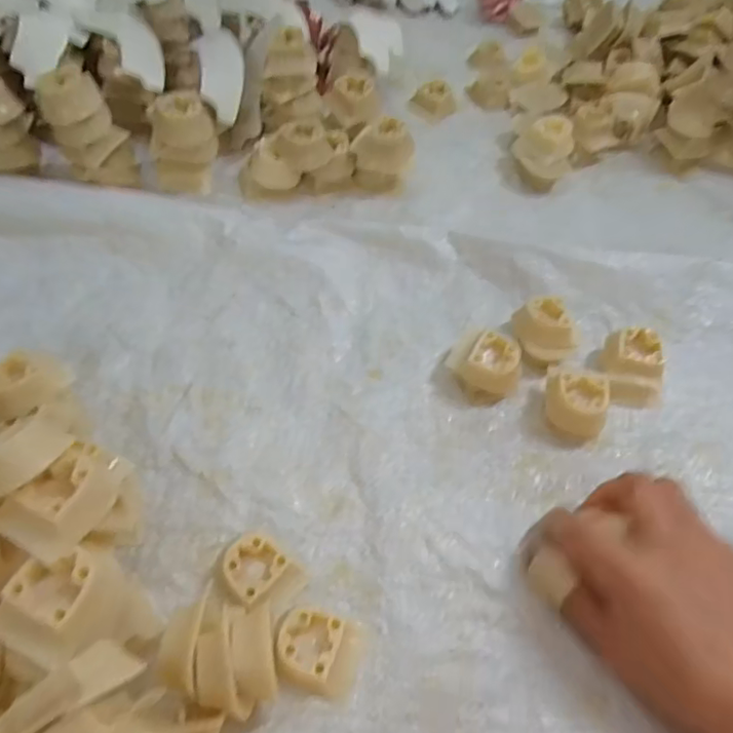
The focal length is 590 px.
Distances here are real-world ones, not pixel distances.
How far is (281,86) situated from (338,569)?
1.266 ft

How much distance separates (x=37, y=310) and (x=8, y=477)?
0.692 ft

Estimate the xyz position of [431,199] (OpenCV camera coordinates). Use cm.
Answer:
(5.6, -14.4, 50.8)

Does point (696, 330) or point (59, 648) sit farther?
point (696, 330)

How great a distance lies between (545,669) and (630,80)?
549 mm

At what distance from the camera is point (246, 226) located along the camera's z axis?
0.447m

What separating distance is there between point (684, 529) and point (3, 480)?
0.312 m

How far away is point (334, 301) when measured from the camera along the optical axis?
1.405 ft

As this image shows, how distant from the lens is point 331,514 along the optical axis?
0.340 meters

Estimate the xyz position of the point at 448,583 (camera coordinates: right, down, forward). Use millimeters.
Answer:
(44, 118, 319)

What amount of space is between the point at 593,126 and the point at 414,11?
1.008 ft

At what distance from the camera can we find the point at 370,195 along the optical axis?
513mm

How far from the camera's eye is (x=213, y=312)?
419 mm

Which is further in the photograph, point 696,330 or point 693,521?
point 696,330

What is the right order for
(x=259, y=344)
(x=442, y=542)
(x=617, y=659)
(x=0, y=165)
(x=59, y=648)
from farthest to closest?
(x=0, y=165) → (x=259, y=344) → (x=442, y=542) → (x=617, y=659) → (x=59, y=648)

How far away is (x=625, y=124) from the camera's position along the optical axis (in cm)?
56.2

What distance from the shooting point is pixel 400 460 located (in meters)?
0.360

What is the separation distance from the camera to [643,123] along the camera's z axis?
566 millimetres

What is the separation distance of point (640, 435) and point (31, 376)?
0.374 meters

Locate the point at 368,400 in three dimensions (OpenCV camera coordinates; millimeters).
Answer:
(1, 22, 383)

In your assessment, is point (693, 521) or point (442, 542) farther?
point (442, 542)

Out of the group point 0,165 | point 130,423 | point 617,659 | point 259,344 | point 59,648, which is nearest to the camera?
point 59,648

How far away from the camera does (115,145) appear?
0.455 metres
